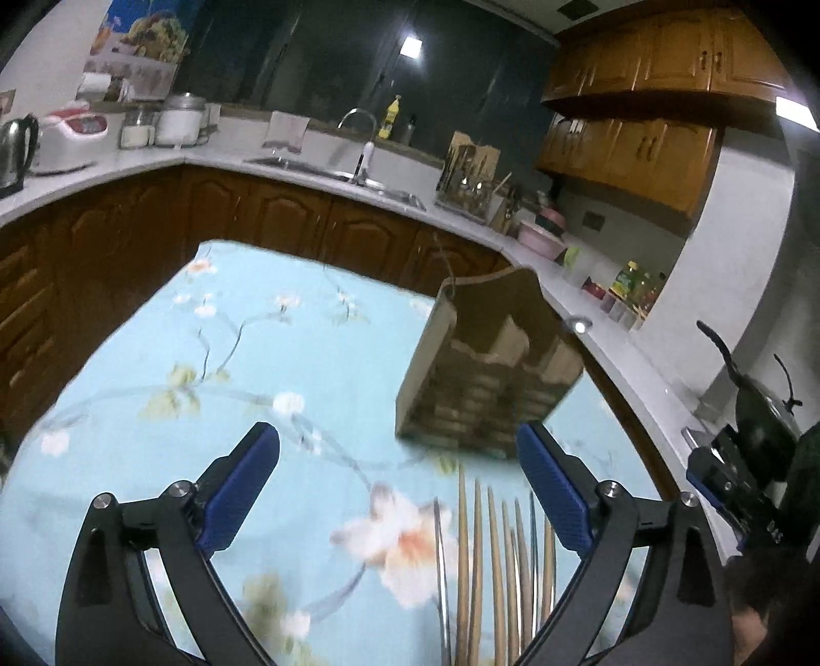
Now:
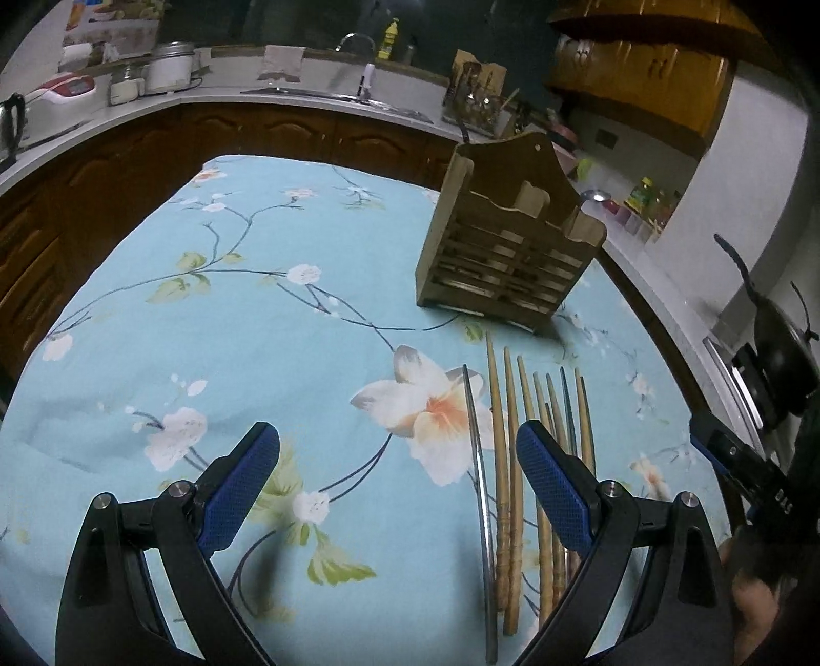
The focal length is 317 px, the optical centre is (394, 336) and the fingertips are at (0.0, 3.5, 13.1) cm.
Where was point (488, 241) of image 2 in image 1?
[466, 387]
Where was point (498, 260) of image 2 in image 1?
[475, 401]
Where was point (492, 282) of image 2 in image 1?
[468, 420]
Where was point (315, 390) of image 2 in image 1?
[297, 527]
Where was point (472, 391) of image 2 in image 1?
[441, 523]
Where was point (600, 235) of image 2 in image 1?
[577, 370]
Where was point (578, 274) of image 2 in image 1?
[553, 406]
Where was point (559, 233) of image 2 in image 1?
[536, 376]
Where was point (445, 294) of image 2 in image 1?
[422, 429]
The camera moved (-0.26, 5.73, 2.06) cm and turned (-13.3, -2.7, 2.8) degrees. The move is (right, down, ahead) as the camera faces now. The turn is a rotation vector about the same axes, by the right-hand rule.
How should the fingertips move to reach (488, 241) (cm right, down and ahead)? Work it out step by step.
In image 1: (466, 387)
Lens distortion: too large to triangulate
Depth by eye ≈ 24.5 cm
Right of the camera ≈ 7.7 cm
Down from the camera ≈ -7.8 cm
Offset = (right, down, depth) - fingertips = (7.7, -7.8, 24.5) - (0.0, 3.5, 13.1) = (7.7, -11.3, 11.4) cm
Between the fingers? no
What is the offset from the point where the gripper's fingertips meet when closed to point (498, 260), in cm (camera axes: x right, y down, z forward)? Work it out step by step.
In image 1: (475, 401)
Lens distortion: too large to triangulate
Depth by eye ≈ 25.8 cm
Right of the camera ≈ 9.0 cm
Down from the camera ≈ -6.5 cm
Offset = (right, down, depth) - fingertips = (9.0, -6.5, 25.8) - (0.0, 3.5, 13.1) = (9.0, -10.0, 12.7) cm
Between the fingers? no
